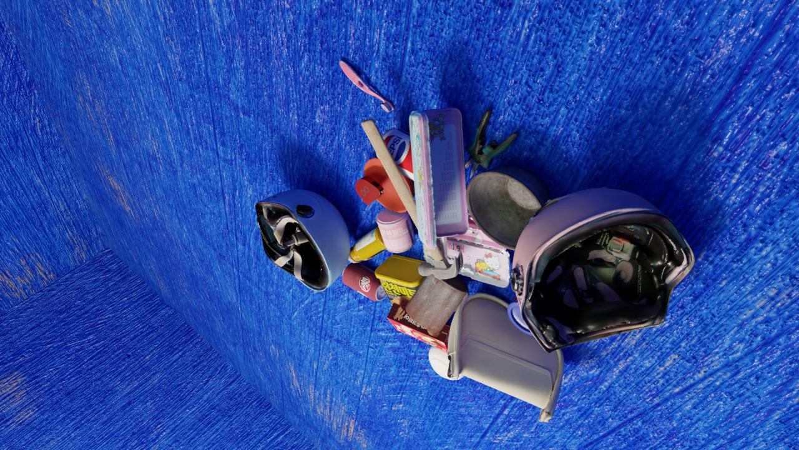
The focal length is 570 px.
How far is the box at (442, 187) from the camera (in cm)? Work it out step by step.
Edge pixels: (423, 111), (434, 249)
Real size parallel to the image plane ~ 21.8 cm
Size in the image = sqrt((434 - 423)**2 + (249 - 111)**2) = 138 px
Depth = focal length * real size / size in the image = 570 * 21.8 / 138 = 90.0 cm
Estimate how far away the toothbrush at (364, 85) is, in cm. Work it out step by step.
Edge pixels: (339, 62), (392, 110)
Real size parallel to the image plane ~ 12.8 cm
Size in the image = sqrt((392 - 339)**2 + (110 - 62)**2) = 72 px
Depth = focal length * real size / size in the image = 570 * 12.8 / 72 = 101.3 cm
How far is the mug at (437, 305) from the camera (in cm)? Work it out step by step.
Edge pixels: (457, 277), (421, 327)
Real size parallel to the image plane ~ 12.6 cm
Size in the image = sqrt((457 - 421)**2 + (327 - 277)**2) = 62 px
Depth = focal length * real size / size in the image = 570 * 12.6 / 62 = 115.8 cm
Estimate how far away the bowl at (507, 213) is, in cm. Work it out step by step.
Edge pixels: (527, 171), (484, 234)
Real size parallel to the image plane ~ 12.0 cm
Size in the image = sqrt((527 - 484)**2 + (234 - 171)**2) = 76 px
Depth = focal length * real size / size in the image = 570 * 12.0 / 76 = 90.0 cm
